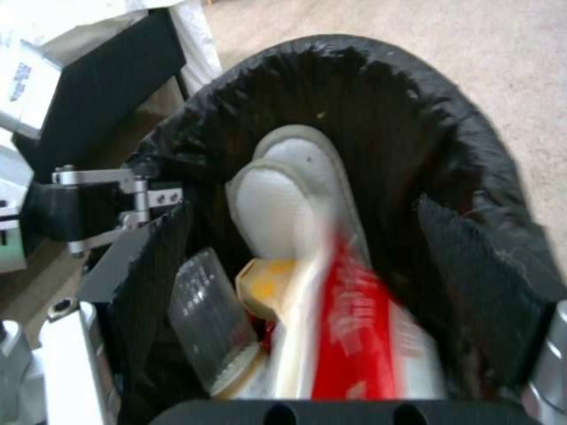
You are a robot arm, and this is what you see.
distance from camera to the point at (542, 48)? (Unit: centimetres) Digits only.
80.1

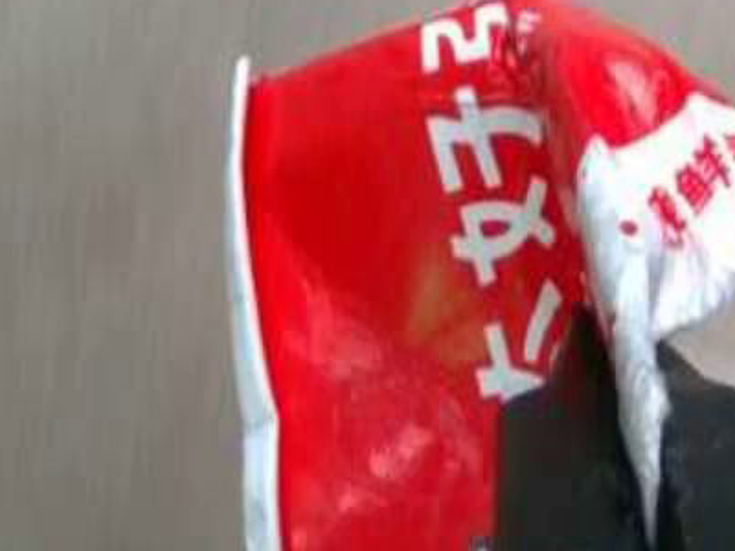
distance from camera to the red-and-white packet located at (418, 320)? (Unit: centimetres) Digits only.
14.6

